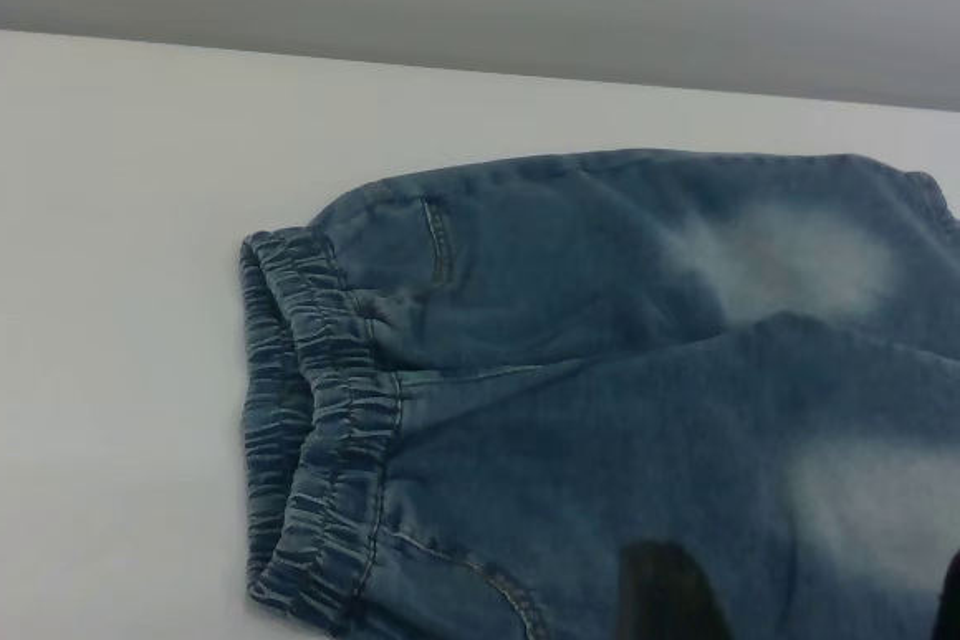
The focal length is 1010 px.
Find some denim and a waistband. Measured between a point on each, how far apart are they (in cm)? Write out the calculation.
Denim: at (535, 364), depth ≈ 53.5 cm
Waistband: at (321, 410), depth ≈ 47.4 cm
Difference across the image ≈ 10.8 cm
Depth difference = 53.5 - 47.4 = 6.1 cm
Distance = √(difference across the image² + depth difference²) = √(10.8² + 6.1²) = 12.4 cm
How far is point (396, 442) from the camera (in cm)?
48.3
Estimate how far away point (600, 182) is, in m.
0.633
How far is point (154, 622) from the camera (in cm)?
43.4
